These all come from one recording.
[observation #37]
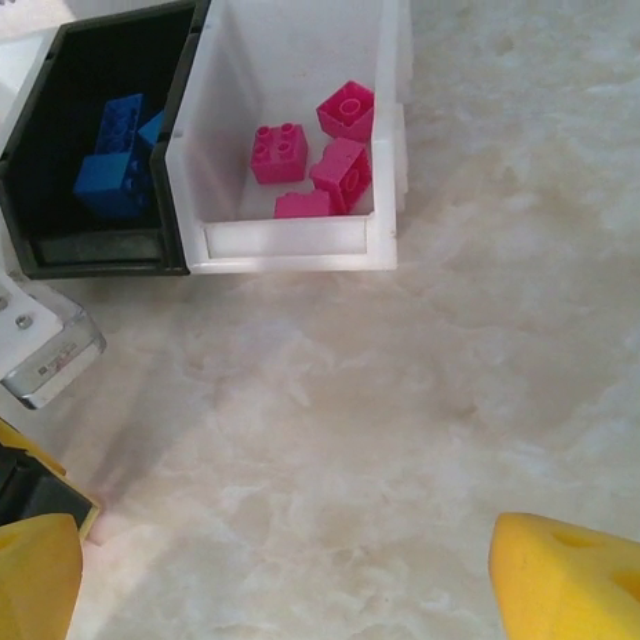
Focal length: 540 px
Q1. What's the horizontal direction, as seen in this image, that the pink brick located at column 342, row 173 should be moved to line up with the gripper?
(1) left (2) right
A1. (1)

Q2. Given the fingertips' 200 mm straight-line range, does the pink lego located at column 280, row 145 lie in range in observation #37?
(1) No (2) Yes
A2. (1)

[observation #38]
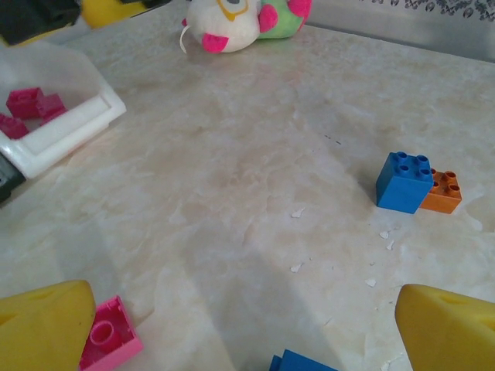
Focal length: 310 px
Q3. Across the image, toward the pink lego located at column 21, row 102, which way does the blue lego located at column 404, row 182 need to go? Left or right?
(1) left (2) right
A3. (1)

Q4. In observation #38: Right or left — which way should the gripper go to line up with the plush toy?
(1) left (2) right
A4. (1)

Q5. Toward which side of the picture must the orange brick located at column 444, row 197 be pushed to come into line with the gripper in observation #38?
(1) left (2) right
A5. (1)

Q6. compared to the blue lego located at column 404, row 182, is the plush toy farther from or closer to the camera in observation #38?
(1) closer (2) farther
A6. (2)

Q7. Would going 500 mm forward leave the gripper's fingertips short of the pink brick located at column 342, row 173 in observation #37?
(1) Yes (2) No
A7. (2)

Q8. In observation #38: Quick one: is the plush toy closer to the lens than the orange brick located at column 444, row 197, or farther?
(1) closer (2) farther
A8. (2)

